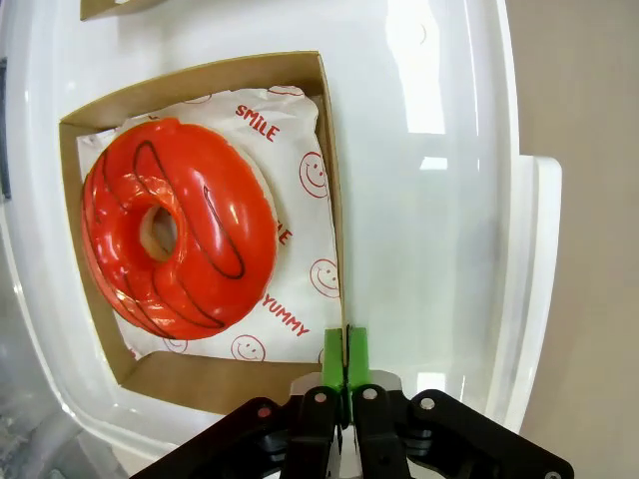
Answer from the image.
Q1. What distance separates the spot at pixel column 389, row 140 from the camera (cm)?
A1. Approximately 13.3 cm.

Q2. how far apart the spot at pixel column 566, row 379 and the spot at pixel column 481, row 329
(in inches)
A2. Approximately 2.6 in.

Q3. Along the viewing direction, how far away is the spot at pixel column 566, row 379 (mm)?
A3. Approximately 146 mm.

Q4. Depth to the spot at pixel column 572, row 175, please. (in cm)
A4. Approximately 12.4 cm.

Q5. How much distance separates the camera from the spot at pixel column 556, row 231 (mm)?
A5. Approximately 107 mm.

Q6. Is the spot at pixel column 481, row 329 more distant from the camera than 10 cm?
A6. Yes.

